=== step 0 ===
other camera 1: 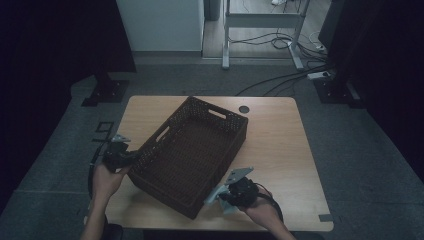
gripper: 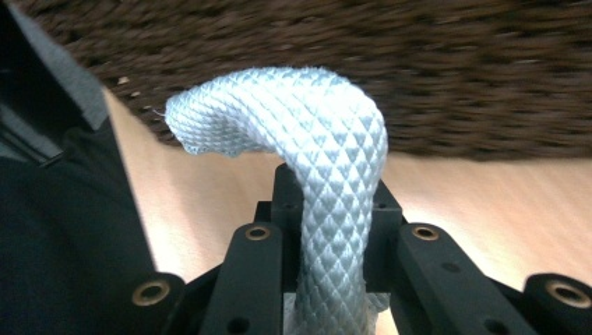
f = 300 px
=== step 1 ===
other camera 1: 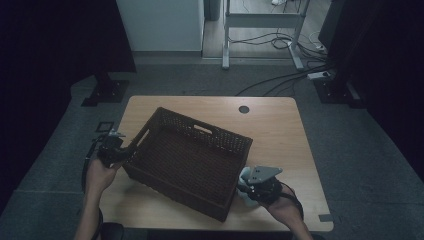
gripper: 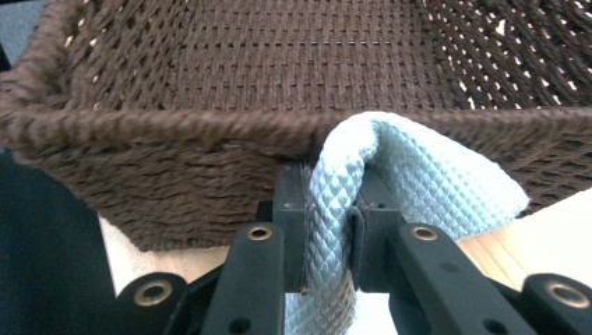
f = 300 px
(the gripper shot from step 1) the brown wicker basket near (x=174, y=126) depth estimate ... 0.102 m
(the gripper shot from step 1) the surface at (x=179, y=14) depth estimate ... 0.281 m
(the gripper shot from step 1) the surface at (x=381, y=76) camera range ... 0.277 m
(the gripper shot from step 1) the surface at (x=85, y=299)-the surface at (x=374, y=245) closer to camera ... The surface at (x=374, y=245)
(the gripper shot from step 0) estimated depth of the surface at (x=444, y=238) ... 0.070 m
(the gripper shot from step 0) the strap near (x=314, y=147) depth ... 0.067 m
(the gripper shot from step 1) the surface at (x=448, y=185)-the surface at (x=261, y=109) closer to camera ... The surface at (x=448, y=185)
